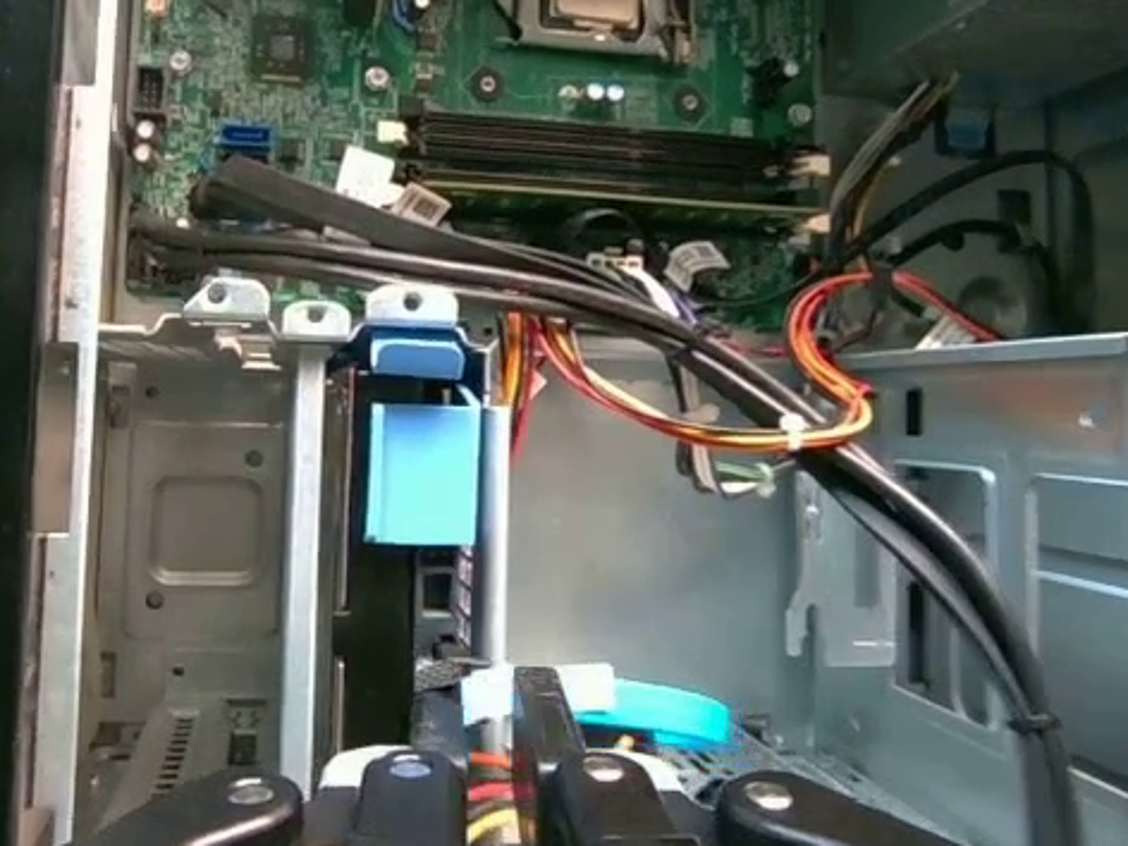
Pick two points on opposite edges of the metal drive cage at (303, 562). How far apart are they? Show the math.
True size ≈ 8.8 cm
Edge pixels: (303, 302), (303, 780)
Size in pixels = 780 - 302 = 478 px
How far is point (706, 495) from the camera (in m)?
0.35
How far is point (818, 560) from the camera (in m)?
0.29
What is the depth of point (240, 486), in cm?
32.2
